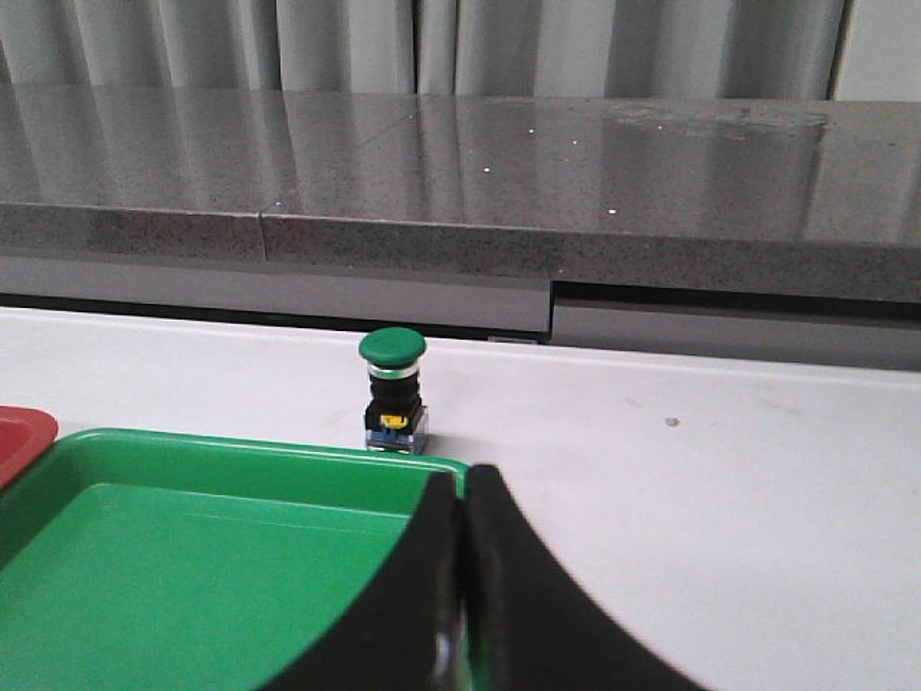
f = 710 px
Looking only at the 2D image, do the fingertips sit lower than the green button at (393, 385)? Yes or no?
Yes
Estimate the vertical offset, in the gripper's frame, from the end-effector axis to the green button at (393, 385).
98 mm down
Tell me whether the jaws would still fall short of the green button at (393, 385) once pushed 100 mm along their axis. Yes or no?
Yes
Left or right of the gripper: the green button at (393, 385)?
left
